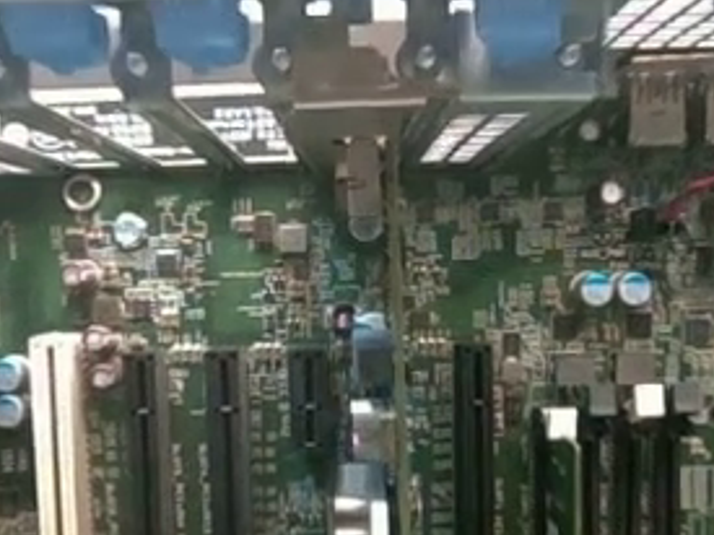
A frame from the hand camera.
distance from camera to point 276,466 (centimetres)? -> Roughly 25.7cm.
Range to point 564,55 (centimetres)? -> The camera is 14.7cm from point 564,55.
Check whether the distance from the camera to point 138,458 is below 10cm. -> No.
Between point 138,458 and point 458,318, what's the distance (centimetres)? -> roughly 8.7cm
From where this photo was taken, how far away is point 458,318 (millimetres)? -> Point 458,318 sits about 257mm away.
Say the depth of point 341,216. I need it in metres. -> The depth is 0.257m.
